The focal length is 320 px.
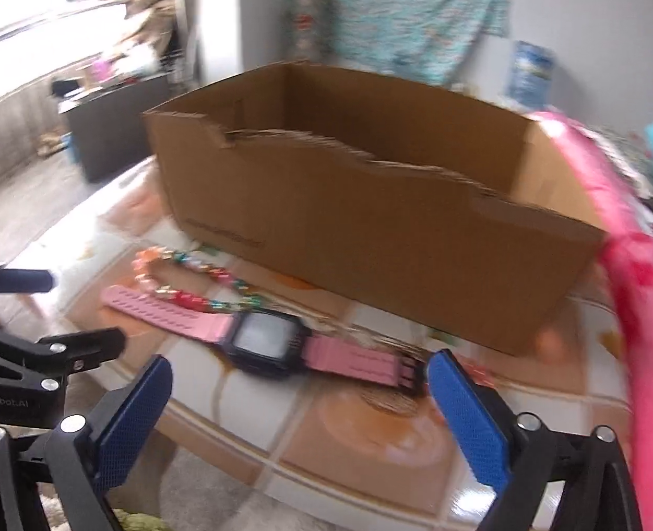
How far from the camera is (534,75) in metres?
1.27

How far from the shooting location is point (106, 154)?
120.3 centimetres

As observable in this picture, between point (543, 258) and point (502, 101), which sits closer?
point (543, 258)

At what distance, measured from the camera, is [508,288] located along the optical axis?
0.15 m

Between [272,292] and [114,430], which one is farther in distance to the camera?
[272,292]

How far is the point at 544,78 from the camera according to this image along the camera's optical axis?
1.25 meters

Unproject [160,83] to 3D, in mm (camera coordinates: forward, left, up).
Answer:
(1188, 765, 871)

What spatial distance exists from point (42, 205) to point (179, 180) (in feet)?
5.33

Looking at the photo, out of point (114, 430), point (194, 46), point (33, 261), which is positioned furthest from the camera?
point (194, 46)

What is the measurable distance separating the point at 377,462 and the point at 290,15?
221.2 centimetres

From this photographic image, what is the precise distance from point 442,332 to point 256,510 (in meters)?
0.16

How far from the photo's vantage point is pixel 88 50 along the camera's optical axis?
1540 mm

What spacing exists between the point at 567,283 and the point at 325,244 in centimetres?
14.0

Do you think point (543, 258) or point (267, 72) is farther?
point (267, 72)

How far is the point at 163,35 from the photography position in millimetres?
1361

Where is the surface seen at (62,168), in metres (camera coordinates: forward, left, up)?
(1.393, 1.586, 0.604)

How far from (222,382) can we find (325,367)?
64 mm

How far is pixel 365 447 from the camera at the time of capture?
15.7 centimetres

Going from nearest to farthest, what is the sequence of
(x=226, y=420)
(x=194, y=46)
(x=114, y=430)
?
(x=114, y=430), (x=226, y=420), (x=194, y=46)

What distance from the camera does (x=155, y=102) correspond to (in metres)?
1.23

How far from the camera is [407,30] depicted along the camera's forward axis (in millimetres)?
1534

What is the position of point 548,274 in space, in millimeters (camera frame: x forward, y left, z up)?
(135, -114, -4)

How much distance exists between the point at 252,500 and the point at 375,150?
1.157 feet
